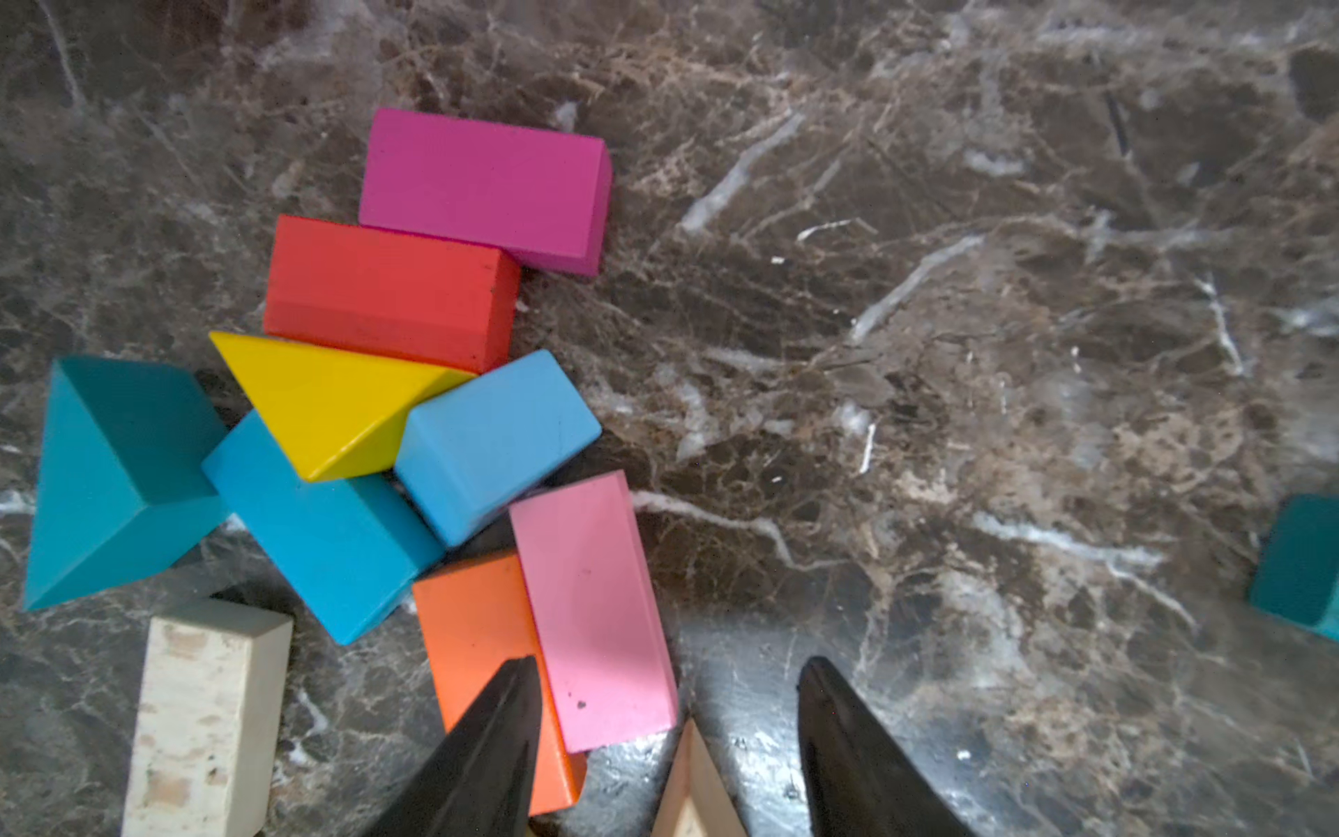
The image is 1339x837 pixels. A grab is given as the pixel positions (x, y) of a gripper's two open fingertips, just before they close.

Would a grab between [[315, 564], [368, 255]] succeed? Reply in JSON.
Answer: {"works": true}

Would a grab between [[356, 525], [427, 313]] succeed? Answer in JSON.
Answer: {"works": true}

